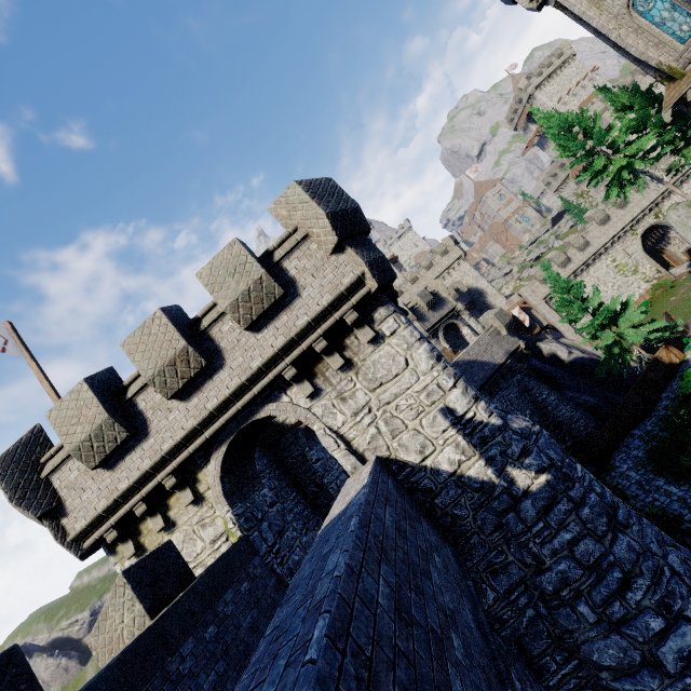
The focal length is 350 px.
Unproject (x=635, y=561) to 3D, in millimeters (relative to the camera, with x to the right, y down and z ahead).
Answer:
(5759, 4300, 6863)

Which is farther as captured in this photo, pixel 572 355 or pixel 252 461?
pixel 572 355

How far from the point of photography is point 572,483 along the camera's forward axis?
7.48m

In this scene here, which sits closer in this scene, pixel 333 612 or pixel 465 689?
pixel 333 612

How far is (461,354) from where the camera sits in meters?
25.6

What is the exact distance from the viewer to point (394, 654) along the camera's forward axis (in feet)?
8.93

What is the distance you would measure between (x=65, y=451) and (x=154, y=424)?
99.2 inches

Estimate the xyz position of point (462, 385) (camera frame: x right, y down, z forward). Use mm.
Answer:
(2747, 949, 8102)

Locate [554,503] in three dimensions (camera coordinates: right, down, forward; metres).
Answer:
(4.44, 3.36, 7.35)

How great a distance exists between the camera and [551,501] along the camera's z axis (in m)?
7.34

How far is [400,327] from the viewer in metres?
8.41

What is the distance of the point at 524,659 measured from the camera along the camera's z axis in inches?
285

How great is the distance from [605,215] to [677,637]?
49.2 meters

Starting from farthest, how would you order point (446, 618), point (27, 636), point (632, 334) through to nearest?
point (27, 636) → point (632, 334) → point (446, 618)

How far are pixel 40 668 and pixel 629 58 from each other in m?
113

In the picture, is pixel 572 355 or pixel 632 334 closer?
pixel 632 334

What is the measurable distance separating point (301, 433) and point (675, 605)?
12.9 meters

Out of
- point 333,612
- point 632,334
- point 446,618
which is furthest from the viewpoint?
point 632,334

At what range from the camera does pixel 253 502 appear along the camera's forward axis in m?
9.39

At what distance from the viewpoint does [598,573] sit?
22.6 ft

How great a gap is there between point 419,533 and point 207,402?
5.56 metres

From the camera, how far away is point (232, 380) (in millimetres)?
8375

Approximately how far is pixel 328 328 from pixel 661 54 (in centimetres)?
2722
